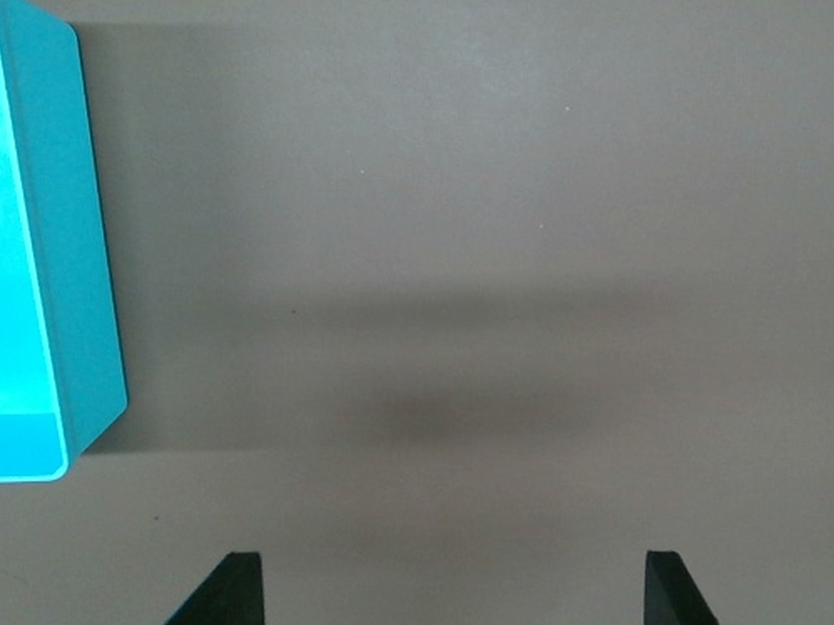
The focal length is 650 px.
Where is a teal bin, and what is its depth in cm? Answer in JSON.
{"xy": [14, 390], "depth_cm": 53.1}
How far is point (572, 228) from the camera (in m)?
0.521
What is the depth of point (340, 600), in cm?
59.2
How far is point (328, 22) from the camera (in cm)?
47.7
